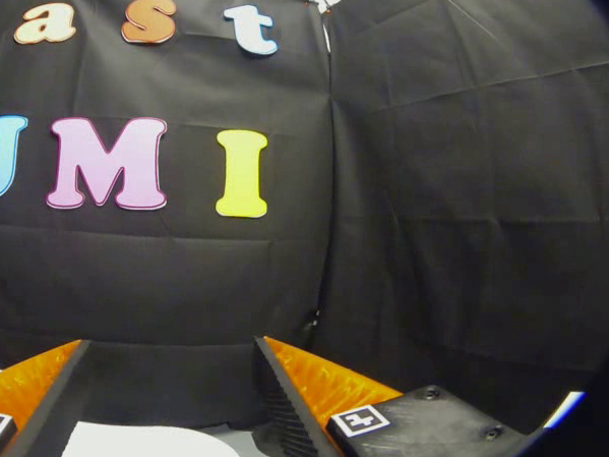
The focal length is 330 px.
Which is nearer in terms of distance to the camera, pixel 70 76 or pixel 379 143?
pixel 70 76

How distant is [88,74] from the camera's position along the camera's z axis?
29.38 inches

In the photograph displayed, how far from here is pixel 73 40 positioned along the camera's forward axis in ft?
2.300

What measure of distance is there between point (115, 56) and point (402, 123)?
3.228 feet

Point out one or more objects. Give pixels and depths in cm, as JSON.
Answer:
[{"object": "black cloth wall", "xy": [128, 283], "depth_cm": 85.7}]

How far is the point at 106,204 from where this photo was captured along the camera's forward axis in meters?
0.810

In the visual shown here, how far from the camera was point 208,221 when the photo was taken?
968 millimetres

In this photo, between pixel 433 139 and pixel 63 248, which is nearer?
pixel 63 248

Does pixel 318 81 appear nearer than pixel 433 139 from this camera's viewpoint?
No

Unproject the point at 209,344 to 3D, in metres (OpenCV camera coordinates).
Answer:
(-0.280, 0.448, 0.997)

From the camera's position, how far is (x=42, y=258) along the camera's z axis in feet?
2.363

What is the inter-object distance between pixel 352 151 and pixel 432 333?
0.770 meters

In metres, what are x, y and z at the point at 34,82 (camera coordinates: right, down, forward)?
(-0.797, -0.524, 0.654)

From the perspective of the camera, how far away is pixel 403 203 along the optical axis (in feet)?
3.394

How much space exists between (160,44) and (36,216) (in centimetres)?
77.6

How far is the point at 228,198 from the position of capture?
99.5 cm

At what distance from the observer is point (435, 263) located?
938 millimetres

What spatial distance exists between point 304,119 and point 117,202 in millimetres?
724
